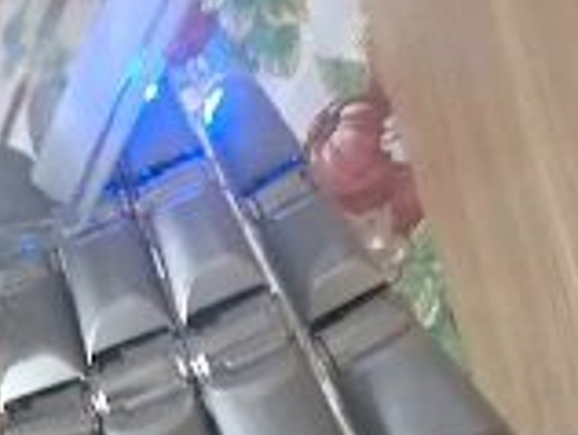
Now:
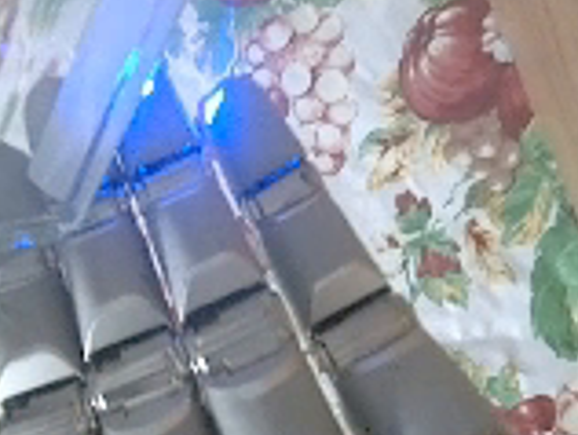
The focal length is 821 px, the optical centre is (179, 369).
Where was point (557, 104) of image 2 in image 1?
[444, 208]
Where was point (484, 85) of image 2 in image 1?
[380, 181]
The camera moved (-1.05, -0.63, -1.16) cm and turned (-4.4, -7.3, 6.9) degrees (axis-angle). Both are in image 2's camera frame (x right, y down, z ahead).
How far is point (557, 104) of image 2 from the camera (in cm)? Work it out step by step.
Same point in image 1: (444, 208)
Lens distortion: small, but non-square pixels can throw off triangulation
Estimated depth ≈ 42.4 cm
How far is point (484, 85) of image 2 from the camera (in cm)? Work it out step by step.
Same point in image 1: (380, 181)
Lens distortion: small, but non-square pixels can throw off triangulation
Estimated depth ≈ 46.8 cm
